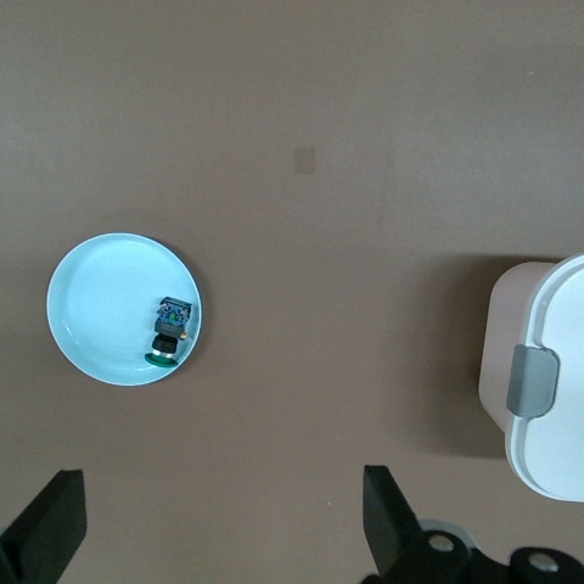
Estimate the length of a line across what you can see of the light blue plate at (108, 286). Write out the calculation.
Physical size ≈ 18.2 cm
Edges: (71, 361), (176, 257)
Size in pixels = sqrt((176 - 71)^2 + (361 - 257)^2) = 148 px
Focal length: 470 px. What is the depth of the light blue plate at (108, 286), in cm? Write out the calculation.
Depth = focal length * physical size / size in pixels = 470 * 18.2 / 148 = 57.8 cm
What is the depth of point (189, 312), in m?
0.554
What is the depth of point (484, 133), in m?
0.525
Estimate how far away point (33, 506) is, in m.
0.124
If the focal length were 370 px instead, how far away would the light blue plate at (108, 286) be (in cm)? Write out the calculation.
Depth = focal length * physical size / size in pixels = 370 * 18.2 / 148 = 45.5 cm
